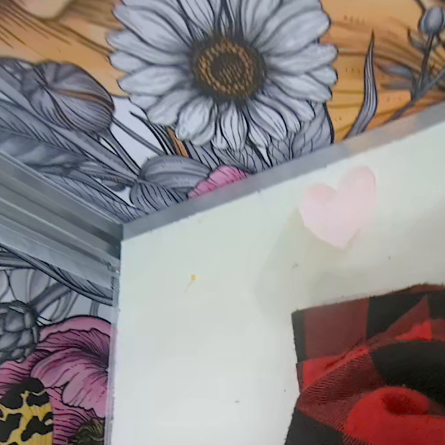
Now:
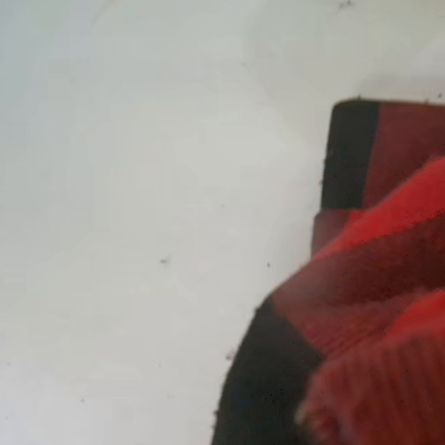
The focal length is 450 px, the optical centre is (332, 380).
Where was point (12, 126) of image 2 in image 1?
[151, 355]
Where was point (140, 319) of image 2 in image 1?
[230, 432]
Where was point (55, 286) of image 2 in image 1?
[186, 428]
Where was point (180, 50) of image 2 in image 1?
[225, 301]
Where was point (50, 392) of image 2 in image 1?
out of view
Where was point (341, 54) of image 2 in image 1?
[297, 287]
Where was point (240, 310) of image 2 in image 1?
[275, 415]
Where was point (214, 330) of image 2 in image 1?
[266, 428]
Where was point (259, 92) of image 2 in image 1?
[264, 313]
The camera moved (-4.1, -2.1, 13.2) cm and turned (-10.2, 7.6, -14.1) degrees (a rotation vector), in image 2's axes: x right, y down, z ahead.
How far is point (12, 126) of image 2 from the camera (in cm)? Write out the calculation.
In image 1: (151, 355)
Lens distortion: small, but non-square pixels can throw off triangulation
Depth by eye: about 16.4 cm
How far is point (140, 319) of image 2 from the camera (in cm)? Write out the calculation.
In image 1: (230, 432)
Lens distortion: small
With the camera's turn undone = (230, 432) rotated by (10.2, -7.6, 14.1) degrees = (165, 318)
Shift in x = 165 - 140 = 25 px
Pixels from centre = 165 - 332 = -167 px
Depth = (focal length * move right - pixels from centre * move ahead) / shift = (450 * (-4.1) - (-167) * 13.2) / 25 = (-1845 - (-2204.4)) / 25 = 359.4 / 25 = 14.4 cm
